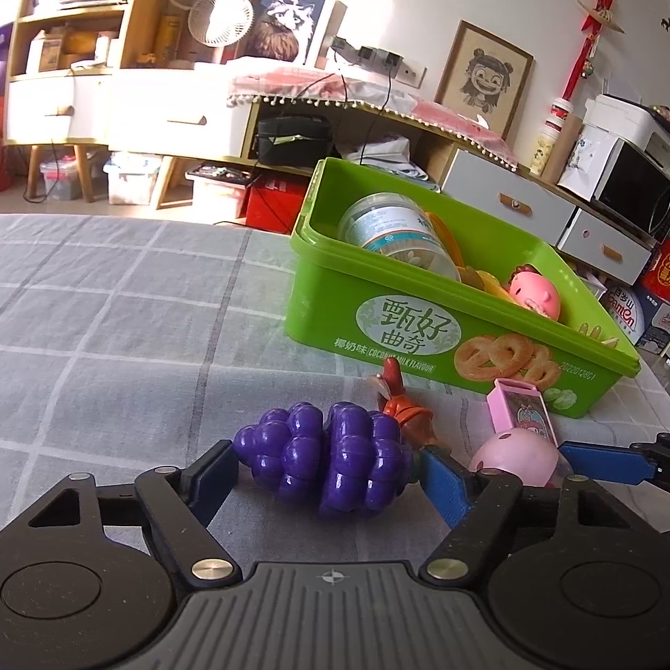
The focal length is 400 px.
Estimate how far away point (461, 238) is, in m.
0.373
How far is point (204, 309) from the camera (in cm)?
22.9
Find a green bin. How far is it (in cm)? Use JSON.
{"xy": [361, 304], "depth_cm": 20.6}
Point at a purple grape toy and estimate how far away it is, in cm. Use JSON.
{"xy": [352, 460], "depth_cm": 12.6}
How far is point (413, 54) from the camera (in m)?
0.981
